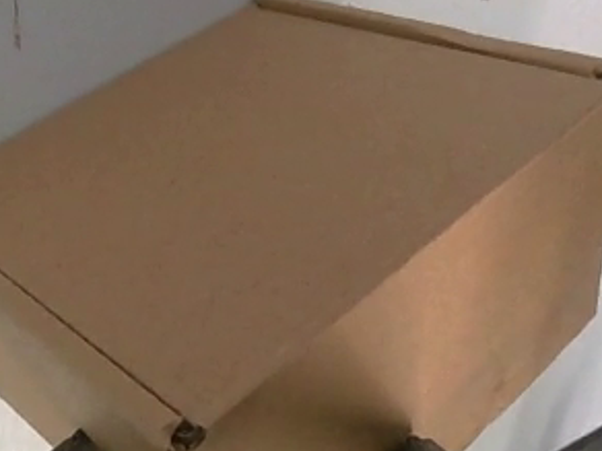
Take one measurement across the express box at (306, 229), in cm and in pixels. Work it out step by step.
Physical span ≈ 11.4 cm
Opposite edges: (139, 66), (497, 414)
Span in the image = √((497 - 139)² + (414 - 66)²) = 499 px
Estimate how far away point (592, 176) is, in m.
0.155
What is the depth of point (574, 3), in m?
0.313
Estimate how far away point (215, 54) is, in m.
0.189
